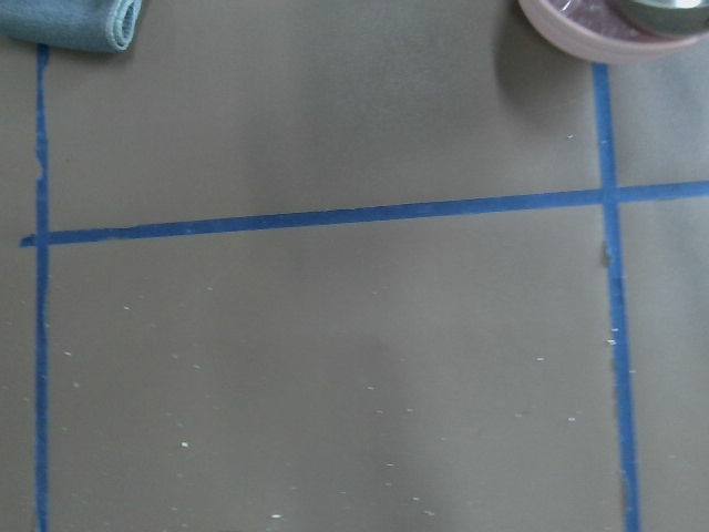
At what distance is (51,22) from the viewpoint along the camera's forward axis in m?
0.363

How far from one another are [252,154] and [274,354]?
142 millimetres

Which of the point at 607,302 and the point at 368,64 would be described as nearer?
the point at 607,302

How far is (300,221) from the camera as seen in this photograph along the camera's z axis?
0.358 metres

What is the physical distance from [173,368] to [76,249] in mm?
113

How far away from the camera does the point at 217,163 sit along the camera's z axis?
366mm

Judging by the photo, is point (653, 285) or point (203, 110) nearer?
point (653, 285)

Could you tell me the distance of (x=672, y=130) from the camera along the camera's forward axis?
1.101 ft

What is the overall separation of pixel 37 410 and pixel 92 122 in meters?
0.214

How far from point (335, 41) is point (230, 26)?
0.255ft

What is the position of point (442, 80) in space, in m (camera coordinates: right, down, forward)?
(0.060, -0.127, 0.353)

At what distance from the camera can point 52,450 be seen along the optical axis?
36.8 centimetres

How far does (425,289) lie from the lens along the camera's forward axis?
0.347 metres

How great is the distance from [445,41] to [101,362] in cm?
33.3

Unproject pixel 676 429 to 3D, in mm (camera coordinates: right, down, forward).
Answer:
(205, 105, 326)

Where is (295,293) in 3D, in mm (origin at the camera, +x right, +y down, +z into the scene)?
(-42, 20, 356)

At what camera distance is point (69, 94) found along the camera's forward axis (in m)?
0.381

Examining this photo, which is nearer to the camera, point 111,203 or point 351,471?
point 351,471

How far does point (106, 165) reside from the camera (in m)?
0.375

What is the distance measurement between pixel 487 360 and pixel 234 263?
0.611 ft

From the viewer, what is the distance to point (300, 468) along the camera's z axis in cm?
34.9
